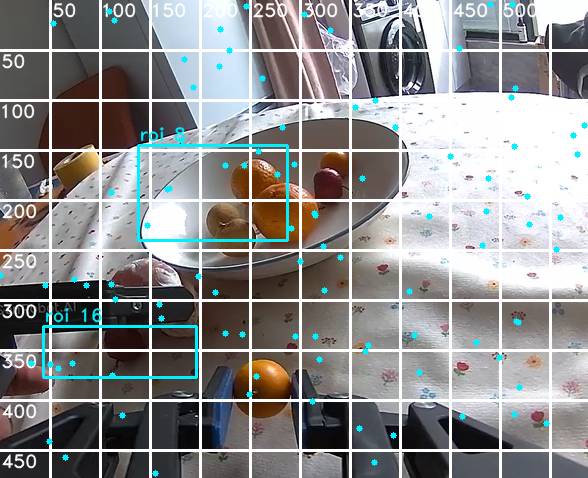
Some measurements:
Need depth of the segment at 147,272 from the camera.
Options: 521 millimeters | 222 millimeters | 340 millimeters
222 millimeters
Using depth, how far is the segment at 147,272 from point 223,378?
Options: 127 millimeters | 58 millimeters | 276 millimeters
127 millimeters
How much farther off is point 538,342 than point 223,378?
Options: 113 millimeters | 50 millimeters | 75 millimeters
50 millimeters
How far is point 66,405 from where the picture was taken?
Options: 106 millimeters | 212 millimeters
212 millimeters
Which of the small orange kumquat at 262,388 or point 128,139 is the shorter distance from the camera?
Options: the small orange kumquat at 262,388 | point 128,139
the small orange kumquat at 262,388
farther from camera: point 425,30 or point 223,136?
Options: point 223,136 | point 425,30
point 425,30
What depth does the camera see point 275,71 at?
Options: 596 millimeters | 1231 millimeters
1231 millimeters
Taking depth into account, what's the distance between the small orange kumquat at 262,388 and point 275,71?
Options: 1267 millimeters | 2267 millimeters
1267 millimeters
